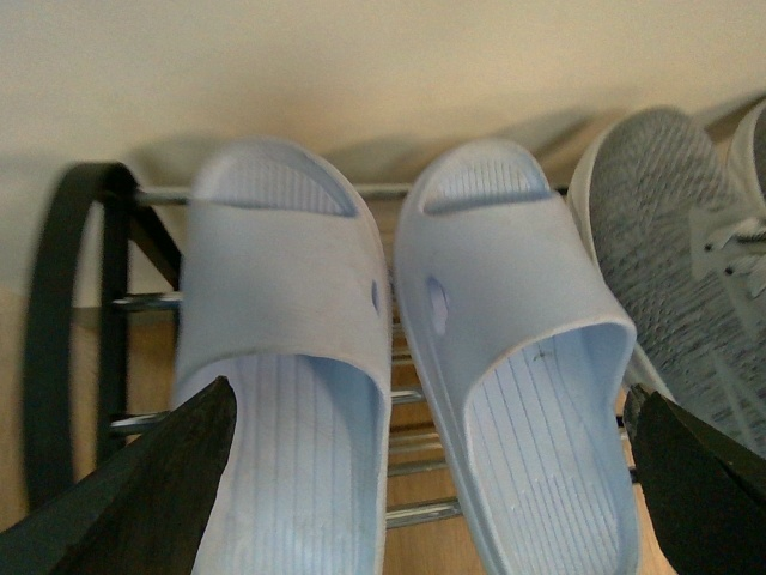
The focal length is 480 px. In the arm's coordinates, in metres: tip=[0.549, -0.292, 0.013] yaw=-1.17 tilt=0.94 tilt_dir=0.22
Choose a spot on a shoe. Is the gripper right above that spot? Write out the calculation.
Shoe: at (682, 262)
Where the gripper would land: (322, 447)
Offset right in the image ≈ 0.156 m
Offset up in the image ≈ 0.085 m
Image right, in the arm's axes = (cos(yaw), sin(yaw)) = (cos(-1.17), sin(-1.17)) = (0.390, -0.921)
Image up, in the arm's axes = (-sin(yaw), cos(yaw)) = (0.921, 0.390)
Move = offset right · image right + offset up · image up = 0.156 · (0.390, -0.921) + 0.085 · (0.921, 0.390) = (0.139, -0.111) m
Target = tip + move = (0.549, -0.292) + (0.139, -0.111) = (0.688, -0.403) m
Distance to move = √(0.139² + (-0.111)²) = 0.178 m
Lined up (within 0.02 m)? 0.178 ≥ 0.02, so no
